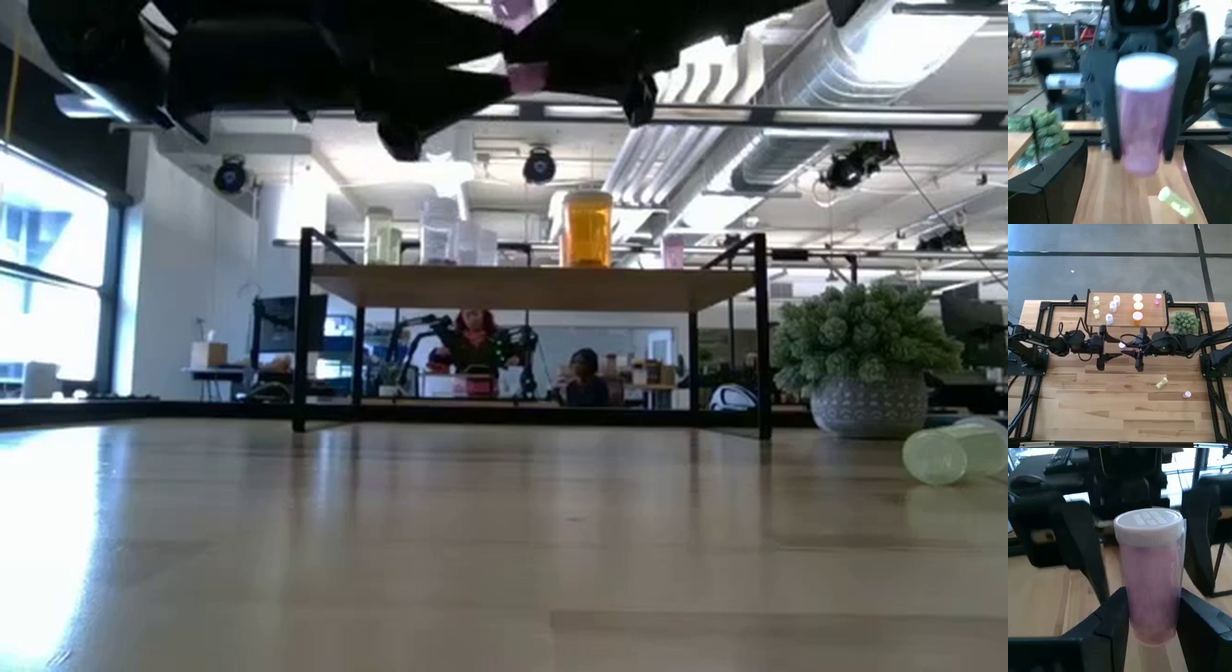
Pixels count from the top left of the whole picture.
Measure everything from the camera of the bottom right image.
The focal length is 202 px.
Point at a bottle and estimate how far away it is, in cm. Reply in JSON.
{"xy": [1150, 576], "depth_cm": 8.0}
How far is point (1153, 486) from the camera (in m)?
0.17
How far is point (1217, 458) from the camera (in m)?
3.39
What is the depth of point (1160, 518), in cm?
7.8
